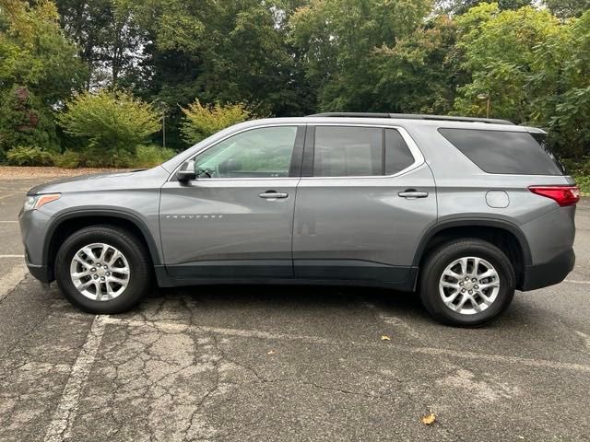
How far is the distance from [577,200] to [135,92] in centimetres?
3775

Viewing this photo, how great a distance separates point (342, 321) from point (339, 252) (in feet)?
2.04

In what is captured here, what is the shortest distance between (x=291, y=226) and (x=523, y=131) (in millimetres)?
2131

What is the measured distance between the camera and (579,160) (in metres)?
19.2

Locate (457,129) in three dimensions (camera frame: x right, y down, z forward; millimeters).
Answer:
(1389, -783, 4160)

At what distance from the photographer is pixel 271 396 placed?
2.94 metres

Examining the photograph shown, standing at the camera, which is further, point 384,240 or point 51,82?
point 51,82

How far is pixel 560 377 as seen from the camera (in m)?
3.29

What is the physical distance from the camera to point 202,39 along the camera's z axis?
34.4 meters

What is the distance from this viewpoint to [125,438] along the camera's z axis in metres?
2.50

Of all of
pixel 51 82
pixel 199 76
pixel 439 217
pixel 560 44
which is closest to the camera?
pixel 439 217

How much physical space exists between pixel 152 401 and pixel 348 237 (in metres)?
1.92

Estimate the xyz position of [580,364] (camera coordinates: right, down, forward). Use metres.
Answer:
(2.05, 1.03, 3.50)

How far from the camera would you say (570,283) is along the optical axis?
18.2 ft

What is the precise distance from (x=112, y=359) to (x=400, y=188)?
99.3 inches

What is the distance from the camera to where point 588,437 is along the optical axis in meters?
2.62

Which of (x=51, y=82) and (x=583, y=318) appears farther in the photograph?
(x=51, y=82)

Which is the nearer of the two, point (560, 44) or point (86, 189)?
point (86, 189)

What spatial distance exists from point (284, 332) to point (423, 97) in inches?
1099

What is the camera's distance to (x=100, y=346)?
3555 mm

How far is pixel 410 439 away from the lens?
2551mm

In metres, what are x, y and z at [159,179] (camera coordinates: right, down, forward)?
(-1.13, -0.35, 4.08)

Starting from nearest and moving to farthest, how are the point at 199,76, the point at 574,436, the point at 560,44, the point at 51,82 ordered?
the point at 574,436
the point at 560,44
the point at 51,82
the point at 199,76
